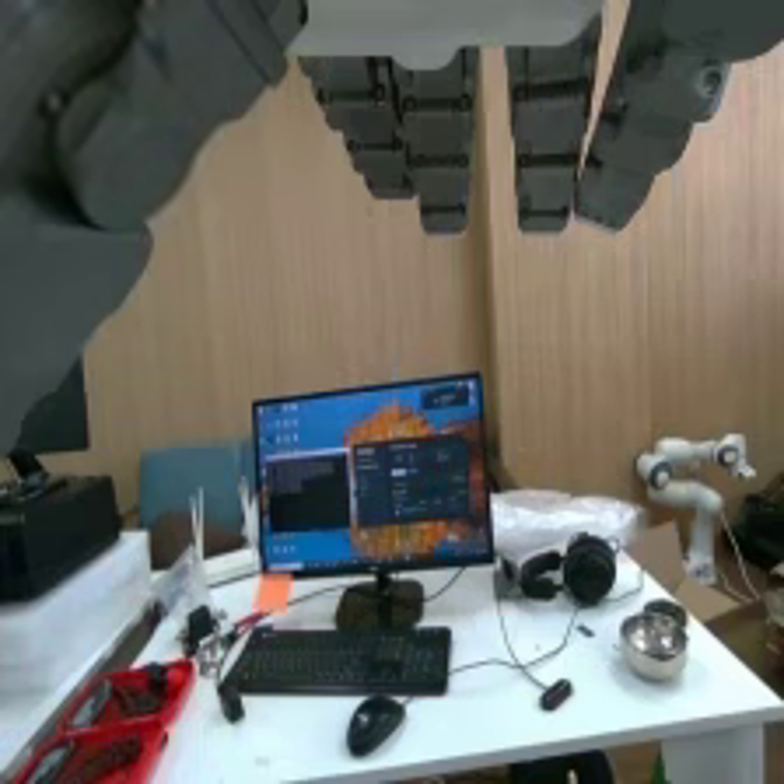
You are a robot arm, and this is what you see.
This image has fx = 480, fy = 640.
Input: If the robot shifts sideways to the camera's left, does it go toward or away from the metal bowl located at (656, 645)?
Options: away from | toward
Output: away from
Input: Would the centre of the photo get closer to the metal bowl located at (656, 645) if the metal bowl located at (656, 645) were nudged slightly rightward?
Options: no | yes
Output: no
